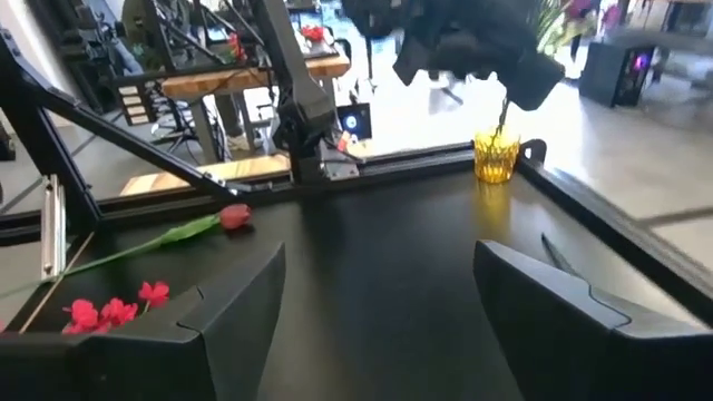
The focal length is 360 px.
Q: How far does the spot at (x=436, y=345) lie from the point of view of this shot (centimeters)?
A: around 35.2 cm
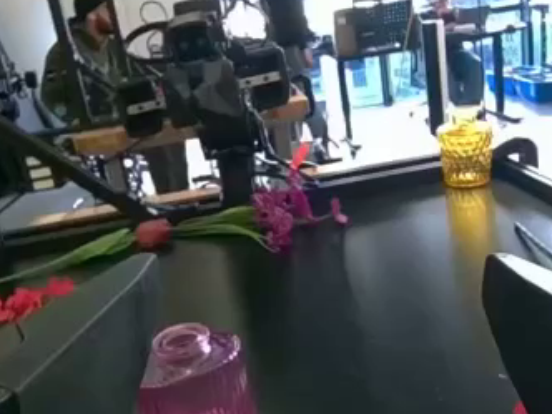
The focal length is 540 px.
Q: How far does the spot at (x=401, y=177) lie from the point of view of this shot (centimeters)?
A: around 77.4 cm
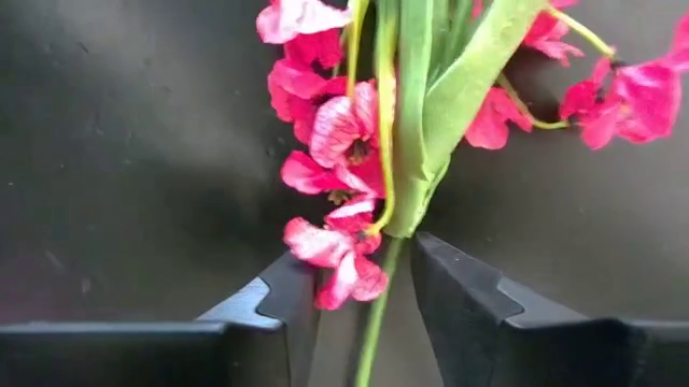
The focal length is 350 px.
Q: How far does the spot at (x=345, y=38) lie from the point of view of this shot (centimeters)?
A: around 9.9 cm
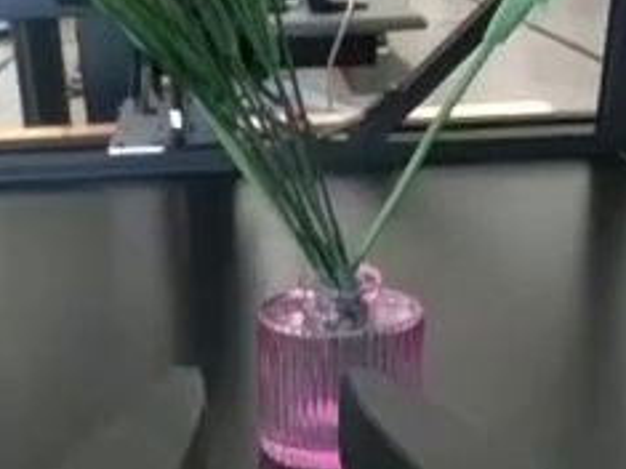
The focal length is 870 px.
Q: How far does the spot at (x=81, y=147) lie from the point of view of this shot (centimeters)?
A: around 75.9 cm
